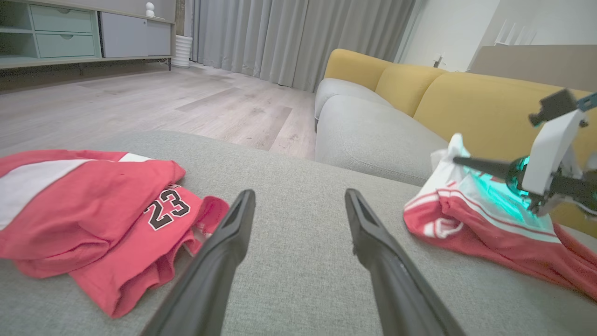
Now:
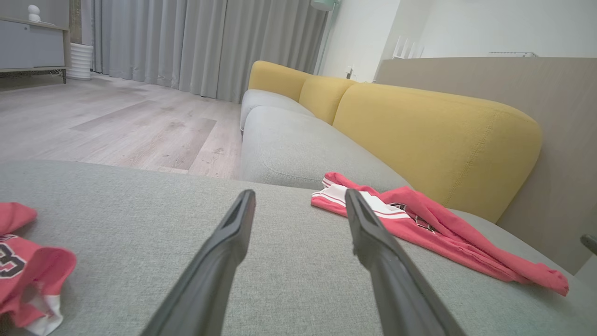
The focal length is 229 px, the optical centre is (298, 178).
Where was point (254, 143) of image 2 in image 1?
[335, 131]
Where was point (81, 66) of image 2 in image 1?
[182, 55]
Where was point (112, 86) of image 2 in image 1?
[205, 74]
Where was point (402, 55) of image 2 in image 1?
[507, 41]
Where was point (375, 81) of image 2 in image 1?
[469, 70]
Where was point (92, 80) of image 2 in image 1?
[190, 68]
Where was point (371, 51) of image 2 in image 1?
[469, 36]
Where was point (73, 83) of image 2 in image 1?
[176, 70]
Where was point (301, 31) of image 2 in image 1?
[384, 16]
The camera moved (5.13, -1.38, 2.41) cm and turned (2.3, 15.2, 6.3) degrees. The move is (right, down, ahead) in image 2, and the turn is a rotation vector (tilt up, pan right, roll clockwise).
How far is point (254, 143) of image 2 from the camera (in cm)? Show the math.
Same point in image 1: (335, 131)
Lens distortion: small
With the camera's turn undone = (335, 131) rotated by (-2.3, -15.2, -6.3) degrees = (269, 140)
Parallax in x = 269 - 254 = 15 px
Pixels from centre = 269 - 298 = -29 px
Depth = (focal length * move right - pixels from centre * move ahead) / parallax = (229 * 5.13 - (-29) * 2.41) / 15 = (1174.77 - (-69.89)) / 15 = 1244.66 / 15 = 83.0 cm
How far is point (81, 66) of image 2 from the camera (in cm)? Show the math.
Same point in image 1: (182, 55)
Lens distortion: too large to triangulate
Depth by eye ~ 226.4 cm
